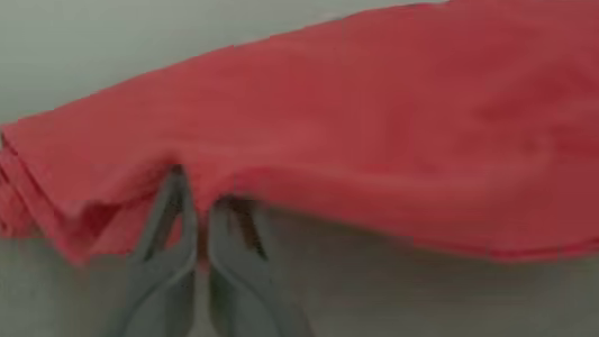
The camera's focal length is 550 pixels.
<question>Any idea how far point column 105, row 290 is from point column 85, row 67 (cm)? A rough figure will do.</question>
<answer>28</answer>
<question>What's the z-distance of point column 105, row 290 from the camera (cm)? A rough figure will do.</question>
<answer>19</answer>
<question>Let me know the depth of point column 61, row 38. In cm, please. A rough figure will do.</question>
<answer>39</answer>
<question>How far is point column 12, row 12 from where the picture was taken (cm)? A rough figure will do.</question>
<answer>36</answer>
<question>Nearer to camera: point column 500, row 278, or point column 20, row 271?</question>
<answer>point column 20, row 271</answer>
